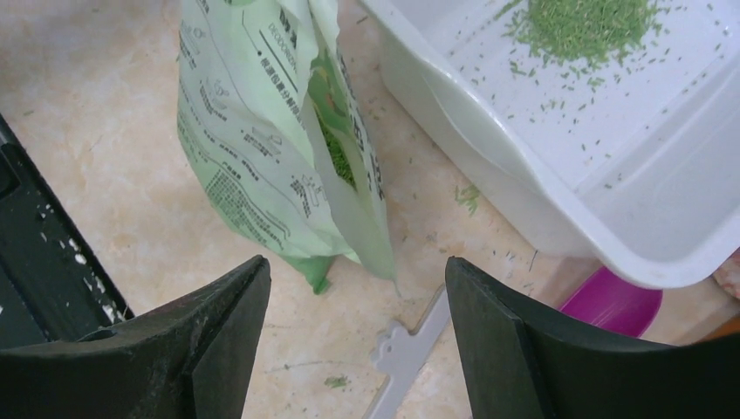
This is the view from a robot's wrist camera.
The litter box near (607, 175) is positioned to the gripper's right.
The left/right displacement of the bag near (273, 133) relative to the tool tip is fifty-nine millimetres left.
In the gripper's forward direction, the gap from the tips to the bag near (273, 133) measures one hundred eighteen millimetres.
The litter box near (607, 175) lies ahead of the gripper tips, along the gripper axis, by one hundred ninety-three millimetres.
